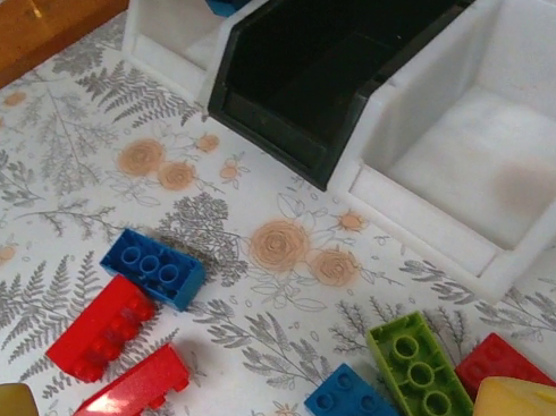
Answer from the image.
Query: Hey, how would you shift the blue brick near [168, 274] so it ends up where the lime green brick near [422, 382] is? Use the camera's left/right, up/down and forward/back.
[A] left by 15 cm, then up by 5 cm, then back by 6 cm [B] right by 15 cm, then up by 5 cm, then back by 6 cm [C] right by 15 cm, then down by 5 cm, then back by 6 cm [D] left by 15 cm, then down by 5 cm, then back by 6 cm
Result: [C]
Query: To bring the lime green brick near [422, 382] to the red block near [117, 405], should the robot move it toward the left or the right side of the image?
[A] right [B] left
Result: [B]
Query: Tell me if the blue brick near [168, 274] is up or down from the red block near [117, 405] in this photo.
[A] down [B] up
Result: [B]
